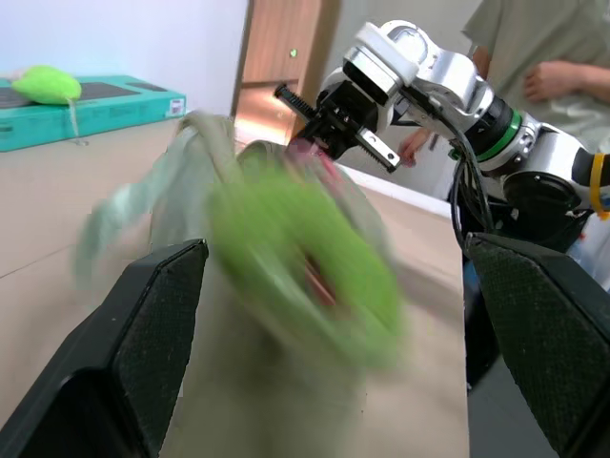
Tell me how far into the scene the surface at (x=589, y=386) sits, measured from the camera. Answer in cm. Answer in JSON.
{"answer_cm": 6}
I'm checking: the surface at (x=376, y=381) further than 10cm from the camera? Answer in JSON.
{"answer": true}
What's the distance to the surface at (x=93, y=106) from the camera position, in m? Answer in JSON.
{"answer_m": 0.57}
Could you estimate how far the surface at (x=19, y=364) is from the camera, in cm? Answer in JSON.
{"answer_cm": 24}
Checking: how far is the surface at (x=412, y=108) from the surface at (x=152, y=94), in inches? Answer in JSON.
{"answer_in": 23}
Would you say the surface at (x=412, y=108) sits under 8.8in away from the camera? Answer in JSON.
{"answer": false}
